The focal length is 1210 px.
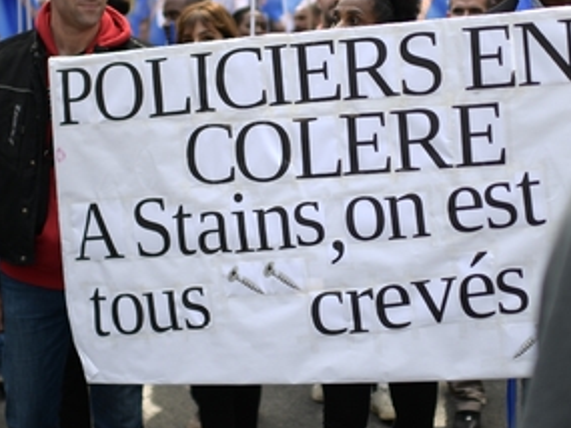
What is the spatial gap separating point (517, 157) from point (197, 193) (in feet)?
3.24

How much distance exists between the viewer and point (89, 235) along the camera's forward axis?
12.5 ft

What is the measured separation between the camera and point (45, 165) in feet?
13.2

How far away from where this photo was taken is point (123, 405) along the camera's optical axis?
4.05 m

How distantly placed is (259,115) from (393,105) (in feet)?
1.37

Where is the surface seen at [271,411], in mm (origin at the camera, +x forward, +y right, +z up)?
(6294, -72, -1024)

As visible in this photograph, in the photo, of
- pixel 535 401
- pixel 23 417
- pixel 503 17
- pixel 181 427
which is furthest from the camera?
pixel 181 427

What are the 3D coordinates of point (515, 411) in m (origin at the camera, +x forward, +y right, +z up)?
(3.93, 0.75, -0.65)

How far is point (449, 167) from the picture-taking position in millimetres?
3565

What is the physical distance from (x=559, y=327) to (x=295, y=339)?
212 cm

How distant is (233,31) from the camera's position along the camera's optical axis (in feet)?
17.3

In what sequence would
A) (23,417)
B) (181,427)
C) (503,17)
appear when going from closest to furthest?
(503,17), (23,417), (181,427)

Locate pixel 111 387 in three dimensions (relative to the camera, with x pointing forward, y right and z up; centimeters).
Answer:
(400, -57, -57)

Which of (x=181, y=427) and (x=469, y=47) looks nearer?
(x=469, y=47)

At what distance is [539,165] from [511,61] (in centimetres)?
32

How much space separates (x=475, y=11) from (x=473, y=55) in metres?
3.41

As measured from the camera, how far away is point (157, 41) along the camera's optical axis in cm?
1345

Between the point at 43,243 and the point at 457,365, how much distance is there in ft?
4.67

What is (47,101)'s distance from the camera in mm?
4046

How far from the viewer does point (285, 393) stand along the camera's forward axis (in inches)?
261

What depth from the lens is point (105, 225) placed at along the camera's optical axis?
381 cm

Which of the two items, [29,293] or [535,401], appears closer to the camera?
[535,401]

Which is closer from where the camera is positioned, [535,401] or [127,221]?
[535,401]
